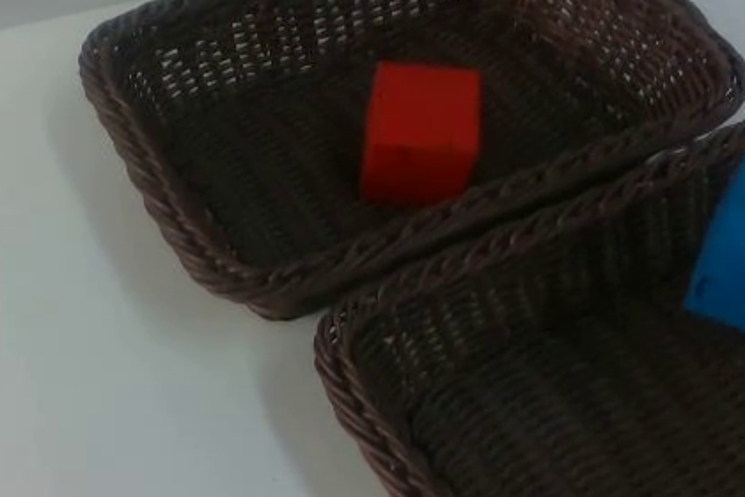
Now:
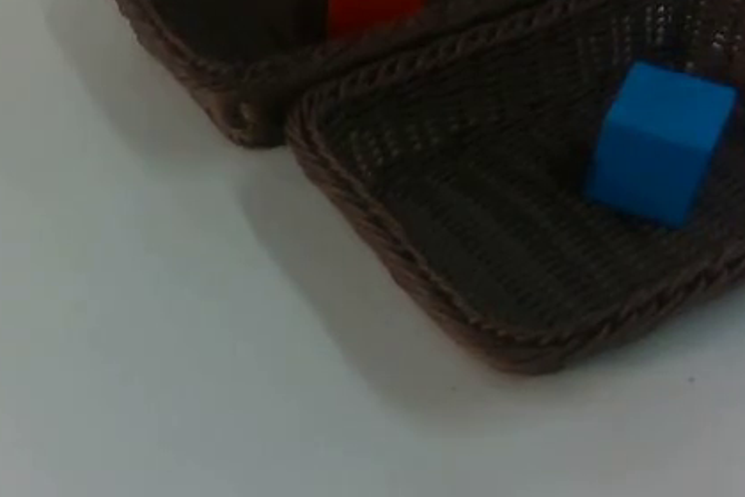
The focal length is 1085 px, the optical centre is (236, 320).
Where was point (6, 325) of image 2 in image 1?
out of view
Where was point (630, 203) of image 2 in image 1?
[701, 433]
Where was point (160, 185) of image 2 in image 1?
[171, 365]
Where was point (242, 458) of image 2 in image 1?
out of view
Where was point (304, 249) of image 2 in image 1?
[330, 460]
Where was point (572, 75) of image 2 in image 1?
[639, 254]
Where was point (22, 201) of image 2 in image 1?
[17, 382]
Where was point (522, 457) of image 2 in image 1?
out of view
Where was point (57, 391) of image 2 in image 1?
out of view
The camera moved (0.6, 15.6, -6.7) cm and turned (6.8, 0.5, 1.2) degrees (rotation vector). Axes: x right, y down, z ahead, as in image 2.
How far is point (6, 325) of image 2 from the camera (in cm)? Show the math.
Match in image 1: out of view, so can't triangulate
Estimated depth ≈ 52.2 cm
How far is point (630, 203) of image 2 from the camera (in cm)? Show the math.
Match in image 1: (701, 433)
Lens distortion: small
With the camera's turn undone = (701, 433) rotated by (-6.8, -0.5, -1.2) degrees = (702, 555)
Parallax in y = 555 − 203 = 352 px
Pixels from centre = 555 − 320 = 235 px
Depth = (focal length × move down − pixels from centre × move ahead) / parallax = (1085 × 15.6 − 235 × (-6.7)) / 352 = (16926 − (-1574.5)) / 352 = 18500.5 / 352 = 52.6 cm
